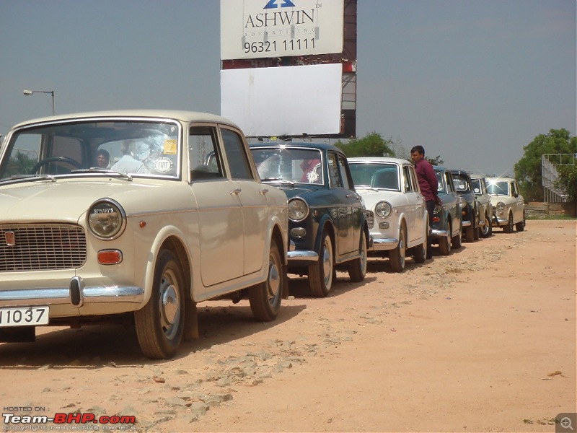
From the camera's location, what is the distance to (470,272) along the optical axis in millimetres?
14148

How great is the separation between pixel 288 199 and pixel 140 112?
3.26 meters

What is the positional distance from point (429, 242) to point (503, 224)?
41.0 feet

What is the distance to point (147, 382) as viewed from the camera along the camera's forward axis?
5543 mm

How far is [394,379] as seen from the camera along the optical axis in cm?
579

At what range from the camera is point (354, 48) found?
49500 mm

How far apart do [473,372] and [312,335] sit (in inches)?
77.3

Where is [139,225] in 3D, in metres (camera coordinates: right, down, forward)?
(-0.95, 0.06, 5.98)

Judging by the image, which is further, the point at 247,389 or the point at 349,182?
the point at 349,182

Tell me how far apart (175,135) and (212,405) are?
2.68 metres

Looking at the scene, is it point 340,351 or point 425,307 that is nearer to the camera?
point 340,351

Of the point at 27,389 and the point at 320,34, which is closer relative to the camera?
the point at 27,389

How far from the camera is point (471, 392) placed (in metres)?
5.37

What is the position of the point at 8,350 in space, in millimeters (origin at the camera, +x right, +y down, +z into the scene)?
(-2100, 1003, 7051)

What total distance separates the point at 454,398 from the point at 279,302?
149 inches

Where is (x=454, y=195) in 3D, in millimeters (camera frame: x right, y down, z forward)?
(3555, -457, 20203)

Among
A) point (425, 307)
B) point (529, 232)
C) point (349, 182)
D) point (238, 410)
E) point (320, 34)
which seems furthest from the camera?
point (320, 34)

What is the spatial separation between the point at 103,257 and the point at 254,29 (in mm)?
39875

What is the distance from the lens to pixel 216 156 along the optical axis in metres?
7.77

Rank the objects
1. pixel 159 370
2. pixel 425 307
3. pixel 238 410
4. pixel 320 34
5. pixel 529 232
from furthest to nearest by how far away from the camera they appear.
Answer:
pixel 320 34
pixel 529 232
pixel 425 307
pixel 159 370
pixel 238 410

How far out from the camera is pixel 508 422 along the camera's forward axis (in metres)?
4.66

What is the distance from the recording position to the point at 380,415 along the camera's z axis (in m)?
4.83

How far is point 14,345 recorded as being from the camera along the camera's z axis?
732cm
